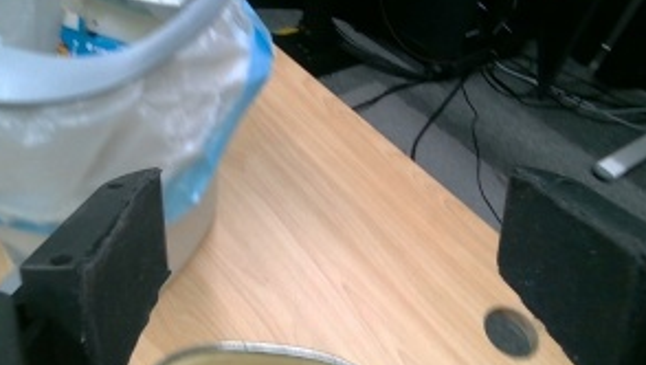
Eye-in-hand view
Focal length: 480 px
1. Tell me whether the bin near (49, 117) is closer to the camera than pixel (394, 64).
yes
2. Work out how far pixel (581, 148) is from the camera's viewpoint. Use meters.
It's about 1.712 meters away.
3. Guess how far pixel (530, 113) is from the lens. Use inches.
About 71.6 inches from the camera.
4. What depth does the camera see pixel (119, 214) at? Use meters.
The camera is 0.076 meters from pixel (119, 214).
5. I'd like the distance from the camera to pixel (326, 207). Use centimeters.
It's 51.6 centimeters away.
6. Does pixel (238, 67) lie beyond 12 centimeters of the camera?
yes
